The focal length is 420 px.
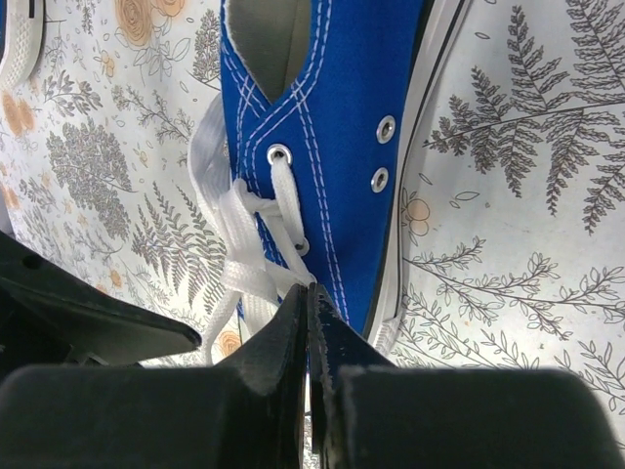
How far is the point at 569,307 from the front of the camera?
15.4 cm

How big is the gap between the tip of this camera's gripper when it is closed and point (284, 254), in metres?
0.017

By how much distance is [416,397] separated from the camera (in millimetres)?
32

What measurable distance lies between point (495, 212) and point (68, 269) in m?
0.488

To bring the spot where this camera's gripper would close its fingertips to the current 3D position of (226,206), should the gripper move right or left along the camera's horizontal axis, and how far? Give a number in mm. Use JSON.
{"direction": "left", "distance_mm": 29}

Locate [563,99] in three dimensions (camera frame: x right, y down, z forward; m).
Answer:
(0.080, -0.043, 0.135)

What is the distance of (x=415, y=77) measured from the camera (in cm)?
13.8

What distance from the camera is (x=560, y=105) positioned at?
136 mm

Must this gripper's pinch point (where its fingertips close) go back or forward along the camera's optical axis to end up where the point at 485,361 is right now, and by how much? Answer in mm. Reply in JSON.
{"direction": "forward", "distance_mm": 34}

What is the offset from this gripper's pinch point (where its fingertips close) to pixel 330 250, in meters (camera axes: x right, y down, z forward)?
(0.008, -0.014, 0.004)

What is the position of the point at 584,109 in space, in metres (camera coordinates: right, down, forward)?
(0.085, -0.039, 0.132)

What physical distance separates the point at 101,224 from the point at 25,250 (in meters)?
0.219

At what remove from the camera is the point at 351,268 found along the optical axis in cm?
15.9

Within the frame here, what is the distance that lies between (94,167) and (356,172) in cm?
30.5

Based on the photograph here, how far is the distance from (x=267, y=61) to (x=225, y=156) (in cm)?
4.1

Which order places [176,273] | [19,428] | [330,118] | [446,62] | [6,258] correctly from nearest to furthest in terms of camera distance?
[19,428], [330,118], [446,62], [6,258], [176,273]

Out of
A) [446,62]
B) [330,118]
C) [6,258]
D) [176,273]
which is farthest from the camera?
[176,273]

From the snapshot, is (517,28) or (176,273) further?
(176,273)

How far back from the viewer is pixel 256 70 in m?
0.137

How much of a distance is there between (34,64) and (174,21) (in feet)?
0.650

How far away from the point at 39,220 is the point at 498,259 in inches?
20.67

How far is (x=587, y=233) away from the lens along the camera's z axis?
142 mm

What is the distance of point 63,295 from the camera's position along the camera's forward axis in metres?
0.173

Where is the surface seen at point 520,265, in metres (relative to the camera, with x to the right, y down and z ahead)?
(0.079, 0.012, 0.160)

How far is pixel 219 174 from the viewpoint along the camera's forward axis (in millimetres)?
159

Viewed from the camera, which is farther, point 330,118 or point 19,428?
point 330,118

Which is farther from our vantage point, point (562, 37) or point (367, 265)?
point (367, 265)
